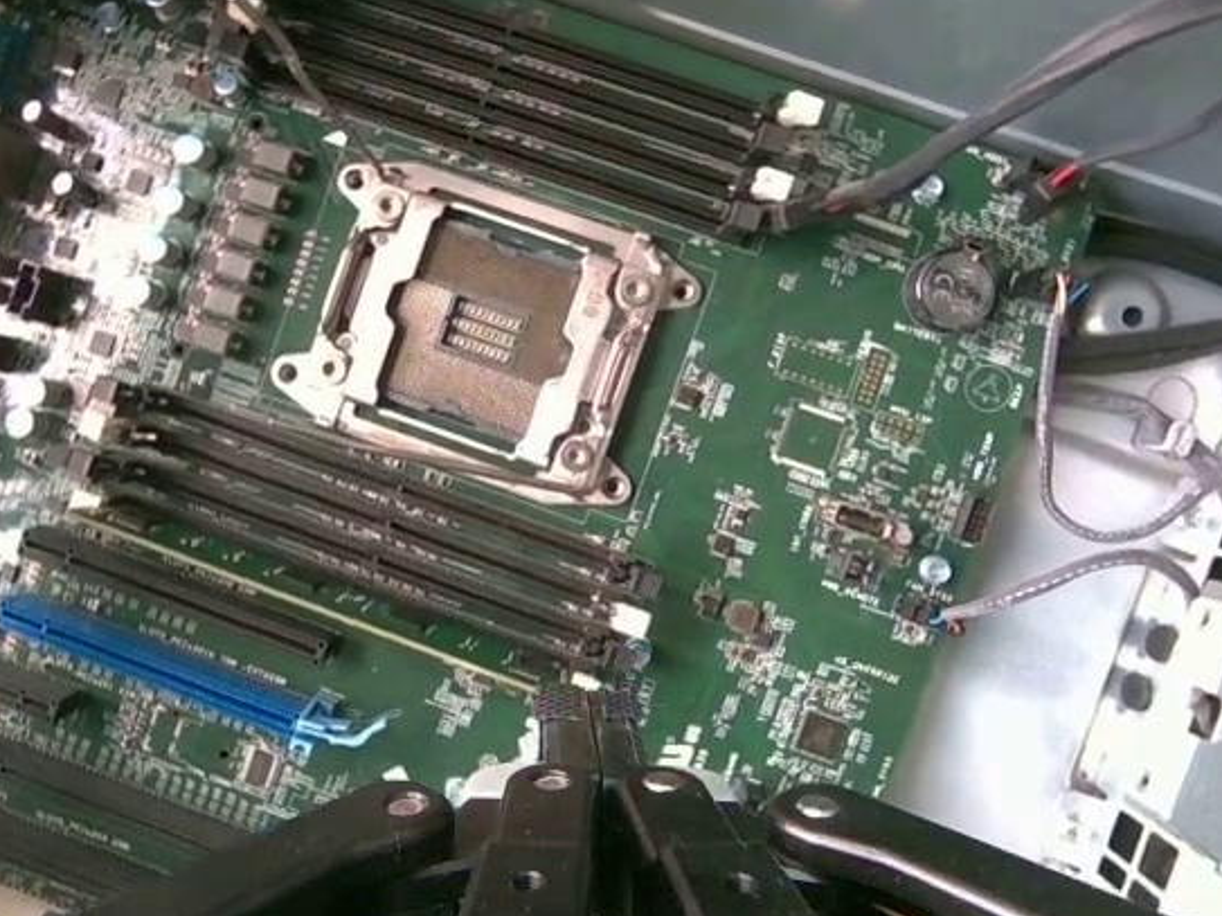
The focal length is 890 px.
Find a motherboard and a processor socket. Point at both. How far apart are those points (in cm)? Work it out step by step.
Motherboard: pixel (401, 403), depth ≈ 24.2 cm
Processor socket: pixel (491, 313), depth ≈ 24.0 cm
Gap across the image ≈ 3.5 cm
Depth gap = 24.2 - 24.0 = 0.2 cm
Total distance = √(gap across the image² + depth gap²) = √(3.5² + 0.2²) = 3.5 cm
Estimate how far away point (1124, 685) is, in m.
0.25
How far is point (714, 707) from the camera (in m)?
0.24
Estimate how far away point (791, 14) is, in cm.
21.2
